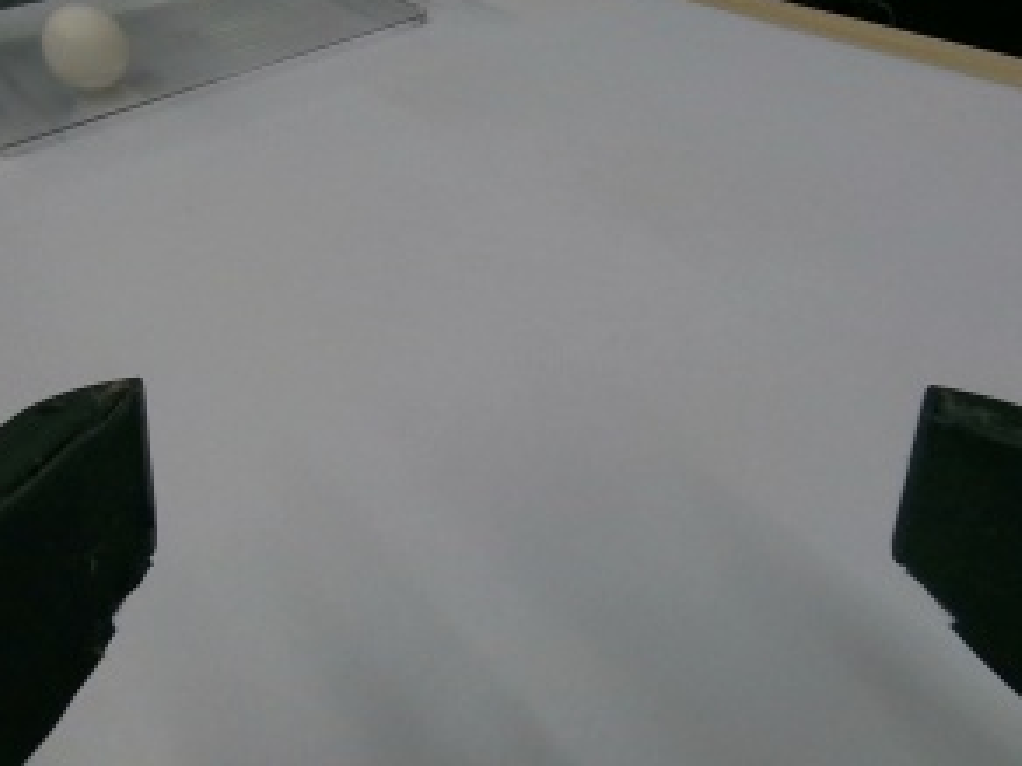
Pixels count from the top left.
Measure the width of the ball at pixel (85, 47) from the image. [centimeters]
Approximately 3.8 cm.
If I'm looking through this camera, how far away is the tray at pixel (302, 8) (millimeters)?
About 441 mm.
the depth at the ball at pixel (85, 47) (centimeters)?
I'd say 35.7 cm.
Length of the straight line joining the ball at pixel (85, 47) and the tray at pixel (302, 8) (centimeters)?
Around 13.3 cm, point to point.
